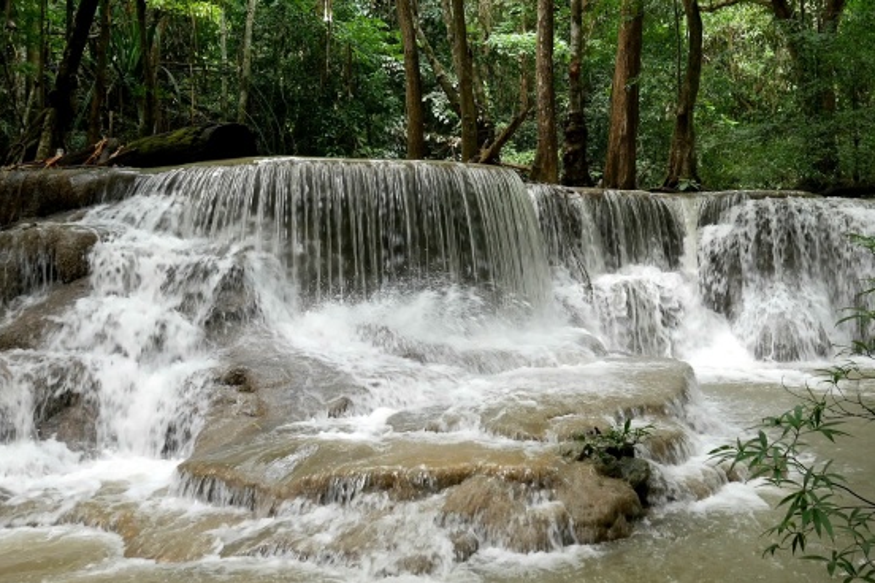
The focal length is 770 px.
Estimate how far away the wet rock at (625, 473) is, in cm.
435.5
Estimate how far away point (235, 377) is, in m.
6.213
